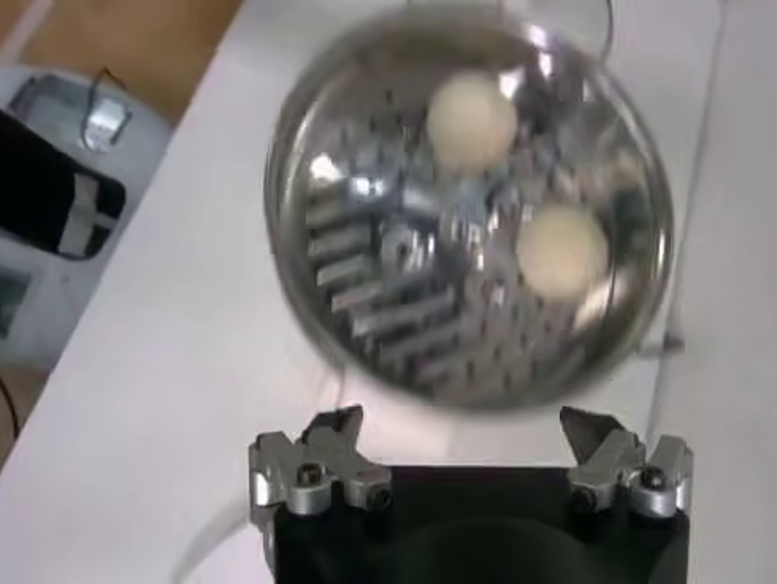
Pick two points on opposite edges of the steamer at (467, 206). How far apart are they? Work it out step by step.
Physical span: about 28.6 cm
Edge pixels: (267, 221), (669, 192)
Span in pixels = sqrt((669 - 267)^2 + (221 - 192)^2) = 403 px
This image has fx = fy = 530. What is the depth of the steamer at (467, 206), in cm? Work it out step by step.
Depth = focal length * physical span / span in pixels = 530 * 28.6 / 403 = 37.6 cm
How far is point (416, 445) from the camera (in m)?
0.342
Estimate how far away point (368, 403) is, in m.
0.336
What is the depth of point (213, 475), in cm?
48.0
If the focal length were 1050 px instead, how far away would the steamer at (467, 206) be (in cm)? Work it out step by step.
Depth = focal length * physical span / span in pixels = 1050 * 28.6 / 403 = 74.5 cm
